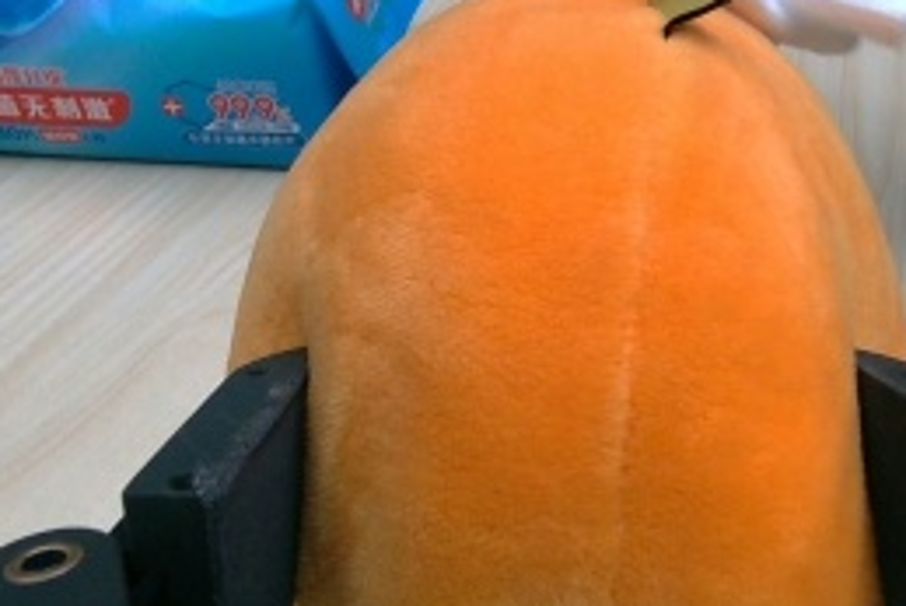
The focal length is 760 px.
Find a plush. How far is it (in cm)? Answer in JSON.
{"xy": [571, 267], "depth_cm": 7.5}
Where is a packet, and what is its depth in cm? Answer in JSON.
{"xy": [82, 40], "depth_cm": 23.0}
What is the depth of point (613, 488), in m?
0.071
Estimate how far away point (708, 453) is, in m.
0.072
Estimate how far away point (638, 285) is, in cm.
7.4
